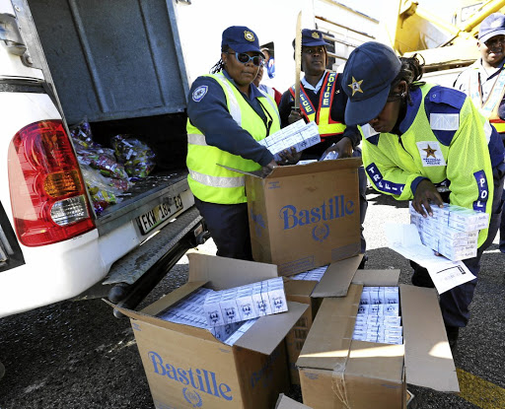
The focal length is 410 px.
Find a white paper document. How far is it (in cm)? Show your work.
Pixel: (426, 257)
Edge pixels: (385, 226), (463, 283)
Span in the image = √((463 − 385)² + (283 − 226)²) = 97 px
Real span ≈ 31.9 cm
Distance from the camera = focal length × real span / span in the image = 410 × 31.9 / 97 = 134.8 cm
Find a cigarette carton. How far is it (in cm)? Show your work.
Pixel: (292, 138)
Edge pixels: (260, 144), (318, 130)
Span in the image = √((318 − 260)² + (144 − 130)²) = 60 px
Real span ≈ 23.0 cm
Distance from the camera = focal length × real span / span in the image = 410 × 23.0 / 60 = 157.2 cm
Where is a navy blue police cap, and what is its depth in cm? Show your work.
Pixel: (368, 81)
Edge pixels: (355, 124), (379, 42)
Span in the image = √((379 − 355)² + (124 − 42)²) = 85 px
Real span ≈ 26.6 cm
Distance from the camera = focal length × real span / span in the image = 410 × 26.6 / 85 = 128.3 cm
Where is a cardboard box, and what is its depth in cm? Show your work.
Pixel: (314, 303)
Edge pixels: (291, 382), (350, 257)
Span in the image = √((350 − 291)² + (382 − 257)²) = 138 px
Real span ≈ 50.8 cm
Distance from the camera = focal length × real span / span in the image = 410 × 50.8 / 138 = 150.9 cm
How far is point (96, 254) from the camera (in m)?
1.497
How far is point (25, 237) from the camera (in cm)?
133.8
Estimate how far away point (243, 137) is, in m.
1.494
